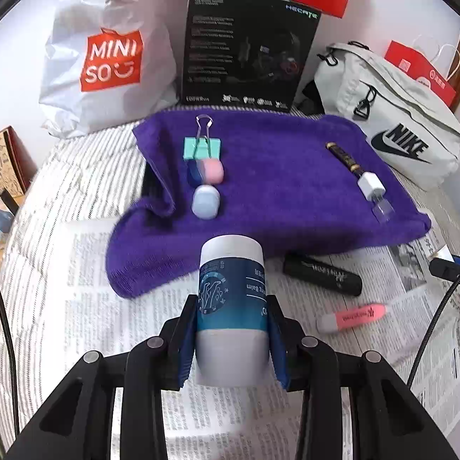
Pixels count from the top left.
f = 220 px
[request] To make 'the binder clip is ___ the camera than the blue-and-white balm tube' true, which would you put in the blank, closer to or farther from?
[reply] Farther from
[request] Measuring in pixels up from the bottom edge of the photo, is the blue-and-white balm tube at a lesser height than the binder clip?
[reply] Yes
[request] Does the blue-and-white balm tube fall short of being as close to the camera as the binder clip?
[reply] No
